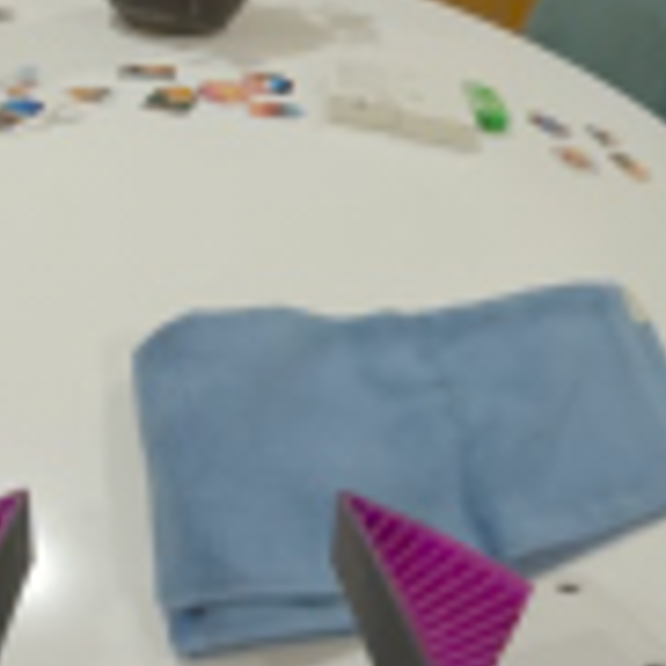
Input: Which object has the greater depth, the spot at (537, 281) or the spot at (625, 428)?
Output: The spot at (537, 281).
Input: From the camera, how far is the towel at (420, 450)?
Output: 12.2 in.
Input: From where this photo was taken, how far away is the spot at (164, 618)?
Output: 9.2 in.
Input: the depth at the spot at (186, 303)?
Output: 15.0 in.
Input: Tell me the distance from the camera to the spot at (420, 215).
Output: 19.7 in.
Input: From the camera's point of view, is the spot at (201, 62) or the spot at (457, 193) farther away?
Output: The spot at (201, 62).
